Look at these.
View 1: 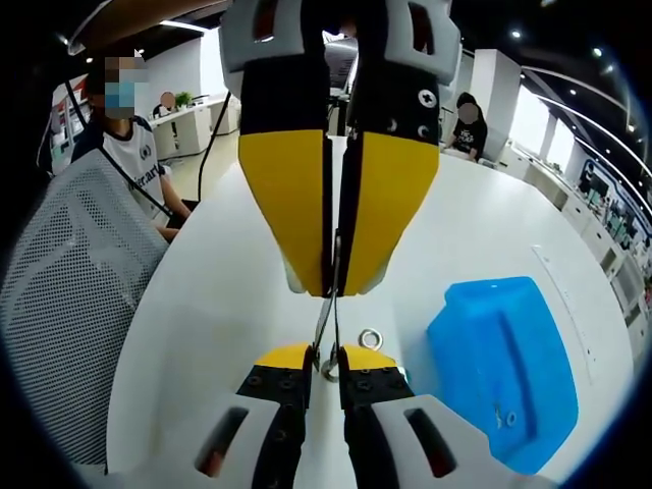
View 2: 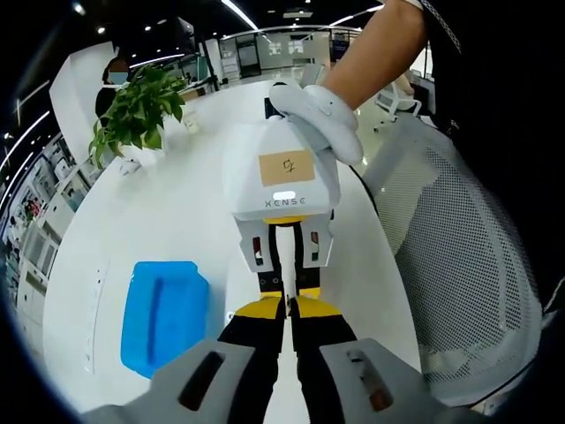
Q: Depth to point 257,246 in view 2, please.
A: Close to 6.2 in.
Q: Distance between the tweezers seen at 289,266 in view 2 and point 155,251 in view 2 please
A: Around 10.0 in.
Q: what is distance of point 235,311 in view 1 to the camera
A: That's 6.4 in.
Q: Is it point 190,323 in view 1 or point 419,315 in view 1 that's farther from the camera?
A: Point 419,315 in view 1, by depth.
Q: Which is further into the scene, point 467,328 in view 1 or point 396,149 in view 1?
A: My answer is point 467,328 in view 1.
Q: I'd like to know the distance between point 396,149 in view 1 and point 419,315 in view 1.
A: My estimate is 6.4 in.
